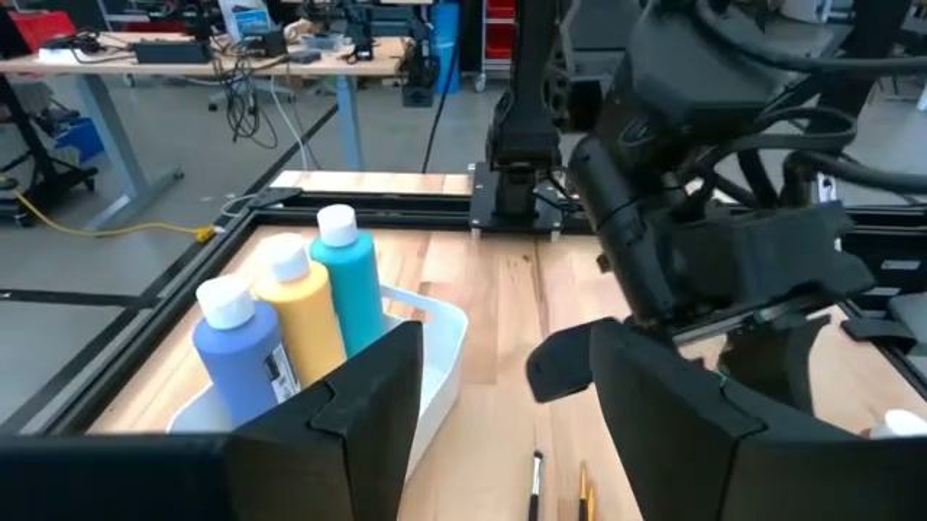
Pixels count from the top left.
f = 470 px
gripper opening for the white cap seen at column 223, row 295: 27 mm.
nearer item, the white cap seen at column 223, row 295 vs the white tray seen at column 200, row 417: The white cap.
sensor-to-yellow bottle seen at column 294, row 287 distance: 304 mm.
